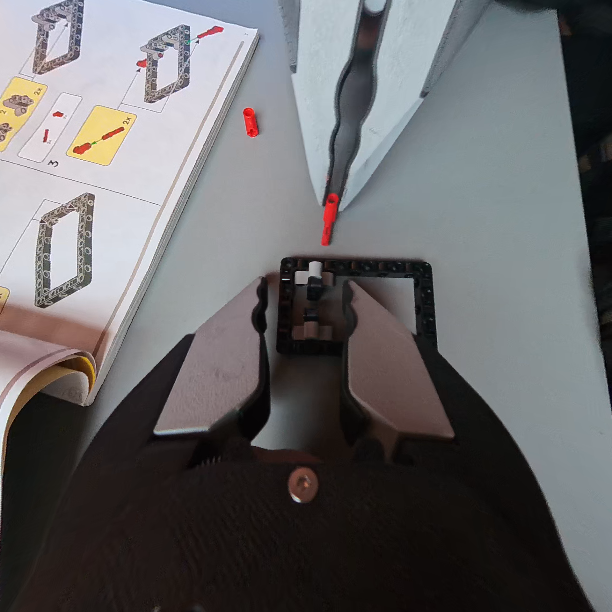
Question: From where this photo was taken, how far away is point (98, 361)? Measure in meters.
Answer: Maybe 0.138 m.

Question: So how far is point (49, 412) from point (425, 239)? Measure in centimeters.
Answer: About 23.5 cm apart.

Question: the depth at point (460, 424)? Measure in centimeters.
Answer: It's 6.4 cm away.

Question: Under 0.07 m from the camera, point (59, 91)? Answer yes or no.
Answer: No.

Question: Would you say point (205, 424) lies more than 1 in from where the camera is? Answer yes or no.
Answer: Yes.

